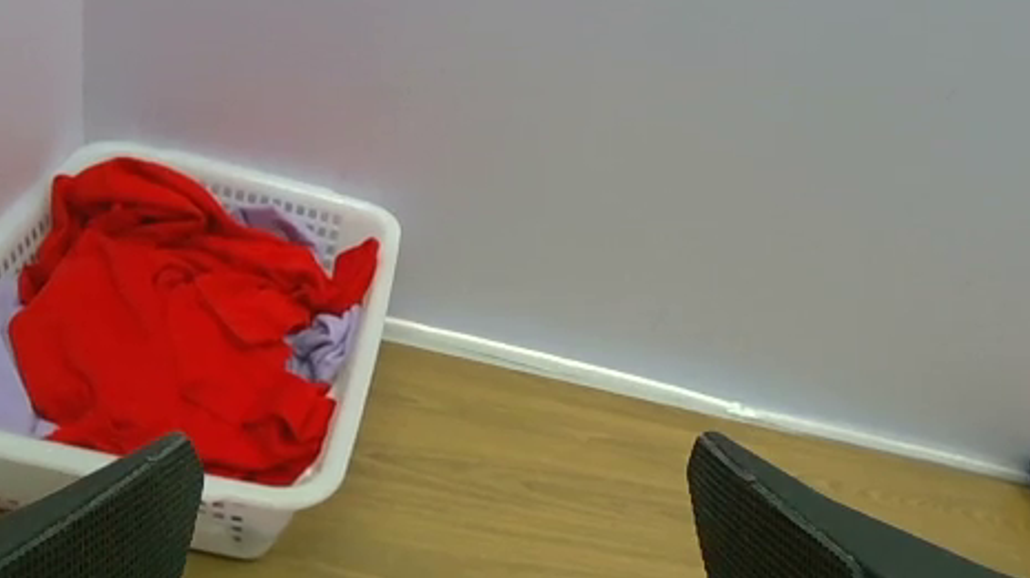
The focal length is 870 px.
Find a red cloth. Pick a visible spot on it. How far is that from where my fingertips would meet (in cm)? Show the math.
Where the fingertips would meet: pixel (438, 454), depth ~ 14.9 cm
Red cloth: pixel (162, 302), depth ~ 57.2 cm
Ahead = object depth - fingertip depth = 57.2 - 14.9 = 42.3 cm
Right of the fingertips ~ -20.0 cm
Down from the fingertips ~ -4.7 cm
Total distance = sqrt(ahead**2 + right**2 + down**2) = sqrt(42.3**2 + (-20.0)**2 + (-4.7)**2) = 47.0 cm
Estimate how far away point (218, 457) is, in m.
0.513
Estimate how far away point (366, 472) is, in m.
0.641
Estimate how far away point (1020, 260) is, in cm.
74.2
